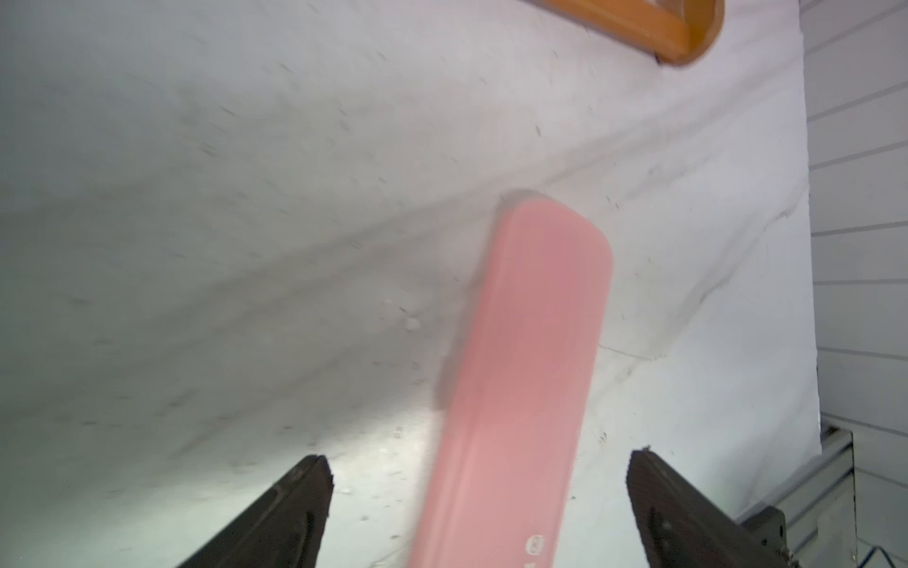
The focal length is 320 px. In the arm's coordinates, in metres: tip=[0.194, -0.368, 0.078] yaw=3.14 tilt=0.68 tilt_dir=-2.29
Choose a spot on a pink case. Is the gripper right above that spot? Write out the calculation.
Pink case: pixel (520, 384)
Where the gripper would land: (407, 403)
Error right in the image ≈ 0.064 m
Error up in the image ≈ 0.002 m
Image right, in the arm's axes = (cos(yaw), sin(yaw)) = (cos(3.14), sin(3.14)) = (-1.000, 0.002)
Image up, in the arm's axes = (-sin(yaw), cos(yaw)) = (-0.002, -1.000)
Move = error right · image right + error up · image up = 0.064 · (-1.000, 0.002) + 0.002 · (-0.002, -1.000) = (-0.064, -0.002) m
Goal = tip + move = (0.194, -0.368) + (-0.064, -0.002) = (0.130, -0.370) m
Distance to move = √((-0.064)² + (-0.002)²) = 0.064 m
Lined up (within 0.02 m)? 0.064 ≥ 0.02, so no
